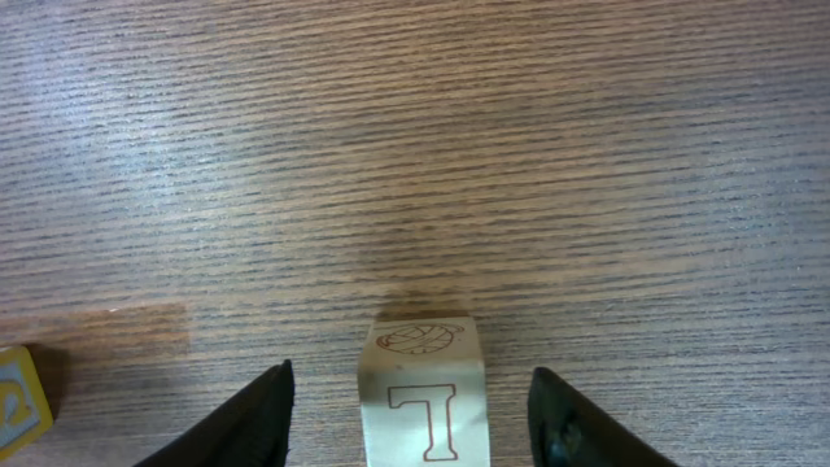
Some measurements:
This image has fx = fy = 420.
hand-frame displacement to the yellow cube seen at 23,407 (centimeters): left 12.0; down 3.2; forward 2.3
